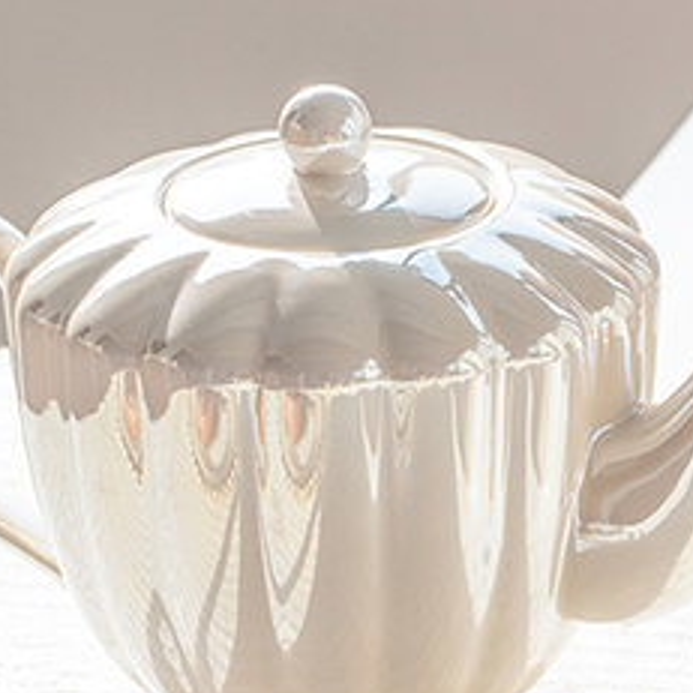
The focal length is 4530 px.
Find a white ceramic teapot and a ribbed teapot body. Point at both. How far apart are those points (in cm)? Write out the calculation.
White ceramic teapot: pixel (346, 418), depth ~ 95.0 cm
Ribbed teapot body: pixel (322, 526), depth ~ 96.0 cm
Gap in the image plane ~ 2.4 cm
Depth gap = 96.0 - 95.0 = 1.0 cm
Total distance = sqrt(gap in the image plane**2 + depth gap**2) = sqrt(2.4**2 + 1.0**2) = 2.6 cm
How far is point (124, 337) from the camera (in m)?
0.96
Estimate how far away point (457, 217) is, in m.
0.99
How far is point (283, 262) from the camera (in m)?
0.97
